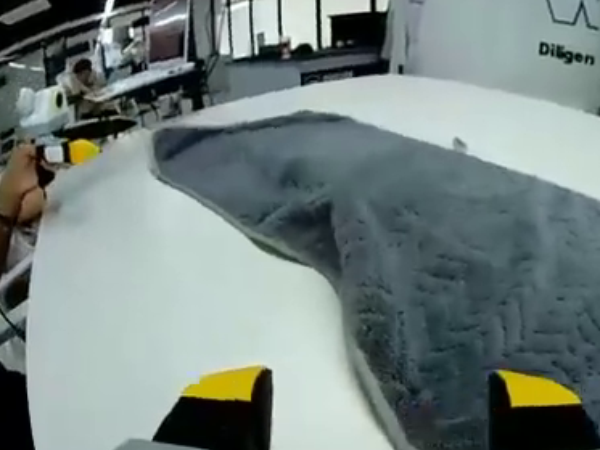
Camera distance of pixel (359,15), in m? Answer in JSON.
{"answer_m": 3.306}
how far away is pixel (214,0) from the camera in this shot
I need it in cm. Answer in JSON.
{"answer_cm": 609.1}
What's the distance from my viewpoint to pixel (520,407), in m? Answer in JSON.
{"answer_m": 0.069}
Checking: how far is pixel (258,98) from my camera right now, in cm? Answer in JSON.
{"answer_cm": 92.3}
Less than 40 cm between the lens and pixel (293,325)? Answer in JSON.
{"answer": true}
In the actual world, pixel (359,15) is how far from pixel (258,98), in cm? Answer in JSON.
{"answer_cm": 321.2}
